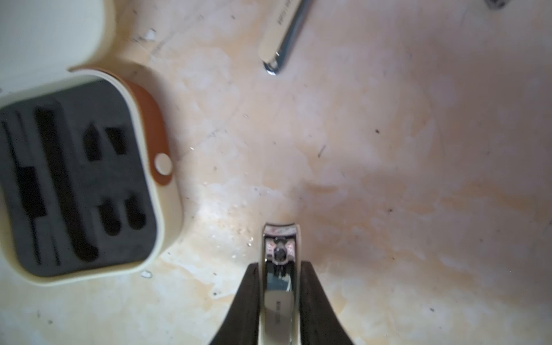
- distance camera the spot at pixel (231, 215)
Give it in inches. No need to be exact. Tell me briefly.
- It's about 5 in away.
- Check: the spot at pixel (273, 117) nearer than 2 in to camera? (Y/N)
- N.
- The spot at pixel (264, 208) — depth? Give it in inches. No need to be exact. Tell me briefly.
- That's 5 in.
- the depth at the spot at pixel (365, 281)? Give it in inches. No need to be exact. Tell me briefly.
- It's about 5 in away.
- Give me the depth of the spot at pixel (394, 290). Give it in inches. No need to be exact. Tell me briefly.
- 5 in.
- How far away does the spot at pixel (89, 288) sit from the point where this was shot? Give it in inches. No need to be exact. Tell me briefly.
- Estimated at 5 in.
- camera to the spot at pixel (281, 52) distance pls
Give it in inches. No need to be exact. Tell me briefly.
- It's 4 in away.
